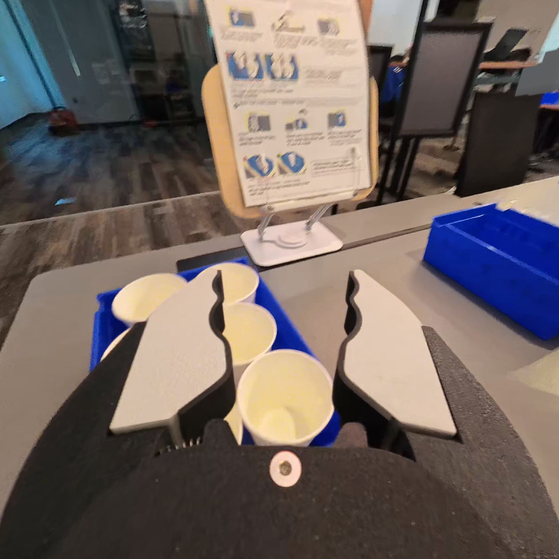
[request] Distance of the surface at (x=150, y=45) from the lens, in feet? A rough figure will do.
[reply] 16 feet.
[request] Can you tell how far the surface at (x=479, y=179) is from the camera, in feet? A rough figure will do.
[reply] 4 feet.
[request] The surface at (x=42, y=183) — depth, in feet? A rough figure will do.
[reply] 10 feet.
[request] How much extra distance from the camera does the surface at (x=64, y=16) have compared with the surface at (x=398, y=371), in feet? A rough figure will do.
[reply] 14 feet.
[request] is the surface at (x=492, y=274) further away than 0.65 feet from cam
Answer yes or no.
[reply] Yes.
[request] How far do you reckon the surface at (x=492, y=274) is from the surface at (x=64, y=16), in feet? A rough figure will do.
[reply] 22 feet.
[request] Can you estimate how far the surface at (x=150, y=45) is from the surface at (x=398, y=371), in feet? A rough figure will do.
[reply] 22 feet.
